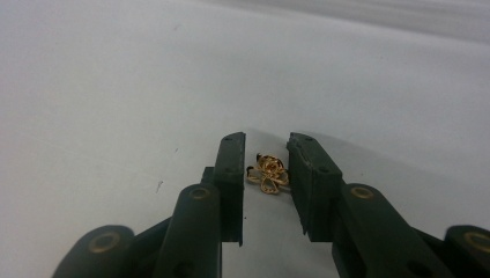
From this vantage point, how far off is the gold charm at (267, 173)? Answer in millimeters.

108 mm, roughly.

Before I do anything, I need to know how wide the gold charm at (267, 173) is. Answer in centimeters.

Looks like 1.7 cm.

